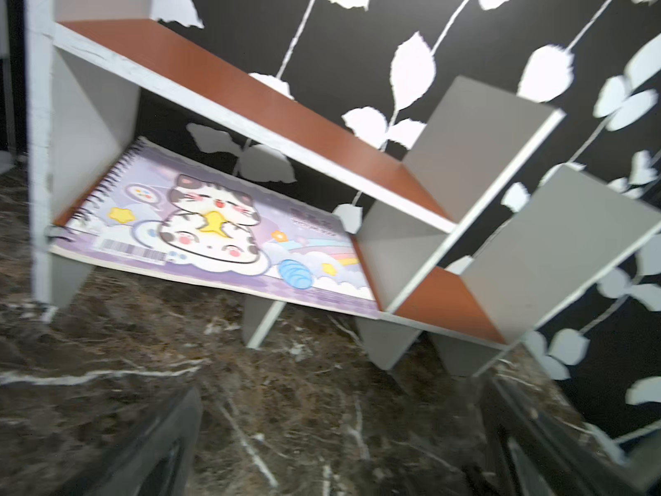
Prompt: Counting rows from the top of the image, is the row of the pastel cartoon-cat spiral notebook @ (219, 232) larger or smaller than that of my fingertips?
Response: Smaller.

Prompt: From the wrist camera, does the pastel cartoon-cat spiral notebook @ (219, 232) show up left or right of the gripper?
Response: Left.

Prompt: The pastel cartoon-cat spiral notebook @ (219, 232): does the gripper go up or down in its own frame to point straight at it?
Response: Down.

